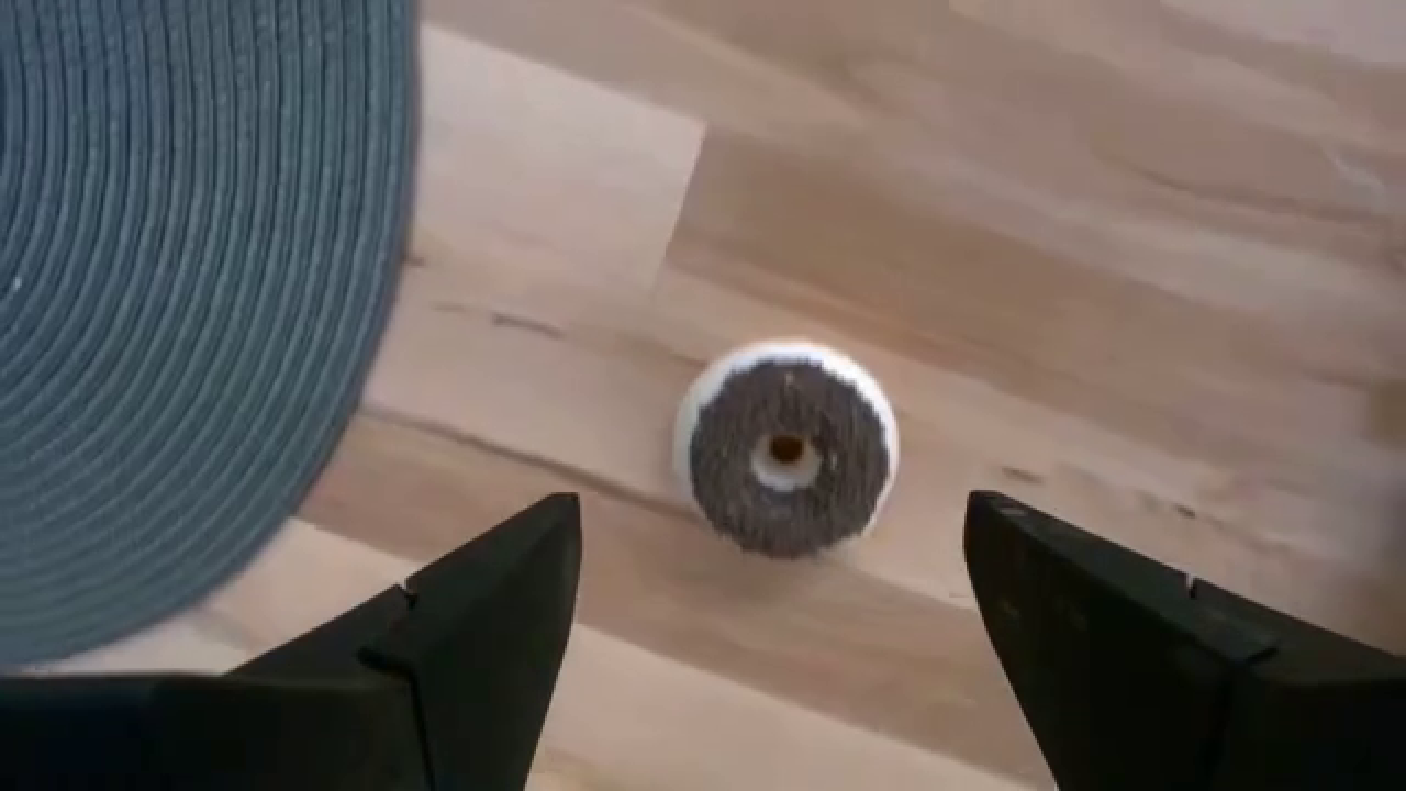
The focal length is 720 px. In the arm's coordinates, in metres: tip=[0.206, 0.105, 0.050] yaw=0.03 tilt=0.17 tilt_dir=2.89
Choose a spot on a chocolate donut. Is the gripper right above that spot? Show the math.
Chocolate donut: at (785, 447)
Going straight down, the gripper lands at: (802, 416)
Gap right in the image ~ -0.003 m
Gap up in the image ~ -0.008 m
Image right, in the arm's axes = (cos(yaw), sin(yaw)) = (cos(0.03), sin(0.03)) = (1.000, 0.030)
Image up, in the arm's axes = (-sin(yaw), cos(yaw)) = (-0.030, 1.000)
Move = gap right * image right + gap up * image up = -0.003 * (1.000, 0.030) + (-0.008) * (-0.030, 1.000) = (-0.003, -0.008) m
New position = tip + move = (0.206, 0.105) + (-0.003, -0.008) = (0.203, 0.097) m
Length of the move = sqrt((-0.003)**2 + (-0.008)**2) = 0.009 m
Lined up (within 0.02 m)? 0.009 < 0.02, so yes
